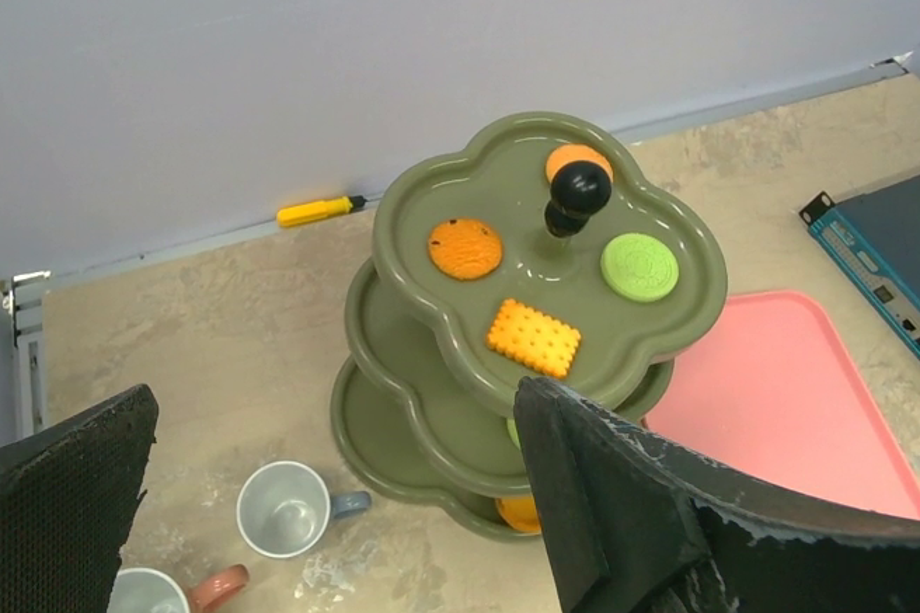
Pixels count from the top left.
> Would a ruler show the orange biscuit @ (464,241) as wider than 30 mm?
Yes.
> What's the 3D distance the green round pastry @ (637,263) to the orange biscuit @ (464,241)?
~102 mm.
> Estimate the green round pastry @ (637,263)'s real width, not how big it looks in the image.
~44 mm.
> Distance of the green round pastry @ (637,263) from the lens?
~352 mm.
